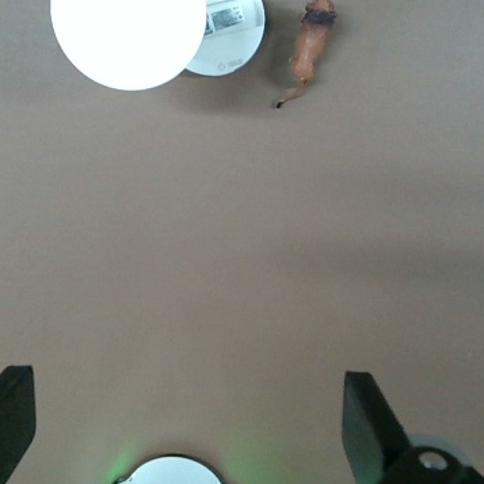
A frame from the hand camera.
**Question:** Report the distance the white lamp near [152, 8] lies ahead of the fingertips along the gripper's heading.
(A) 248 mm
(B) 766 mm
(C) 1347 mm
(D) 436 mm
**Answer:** A

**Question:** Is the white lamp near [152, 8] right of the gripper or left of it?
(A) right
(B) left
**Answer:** B

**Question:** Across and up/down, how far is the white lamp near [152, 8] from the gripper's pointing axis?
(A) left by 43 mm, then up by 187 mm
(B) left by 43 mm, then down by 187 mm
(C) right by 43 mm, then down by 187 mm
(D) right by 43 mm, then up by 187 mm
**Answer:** A

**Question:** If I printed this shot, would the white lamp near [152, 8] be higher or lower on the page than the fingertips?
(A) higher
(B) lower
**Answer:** A

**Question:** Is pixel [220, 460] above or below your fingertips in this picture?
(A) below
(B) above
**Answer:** A

